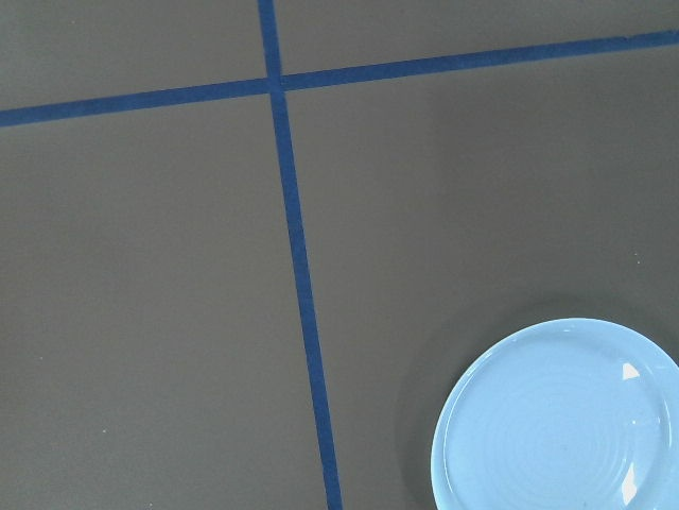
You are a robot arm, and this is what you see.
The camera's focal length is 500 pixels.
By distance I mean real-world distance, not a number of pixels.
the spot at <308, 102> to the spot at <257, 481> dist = 25.7 centimetres
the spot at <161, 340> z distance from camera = 33.1 centimetres
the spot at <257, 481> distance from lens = 34.0 centimetres
